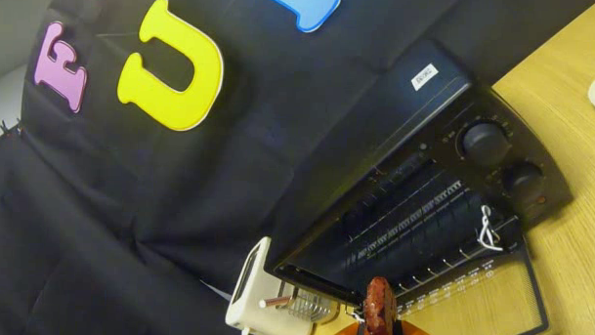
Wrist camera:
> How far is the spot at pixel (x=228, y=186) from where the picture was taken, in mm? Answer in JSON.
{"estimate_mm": 796}
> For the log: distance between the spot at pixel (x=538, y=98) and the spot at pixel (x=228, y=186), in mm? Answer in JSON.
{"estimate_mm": 707}
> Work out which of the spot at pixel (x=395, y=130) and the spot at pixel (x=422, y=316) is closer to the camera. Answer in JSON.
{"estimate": "spot at pixel (x=395, y=130)"}
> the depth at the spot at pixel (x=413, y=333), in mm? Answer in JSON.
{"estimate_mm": 103}
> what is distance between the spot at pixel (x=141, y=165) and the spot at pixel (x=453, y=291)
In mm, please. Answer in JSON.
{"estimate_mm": 832}
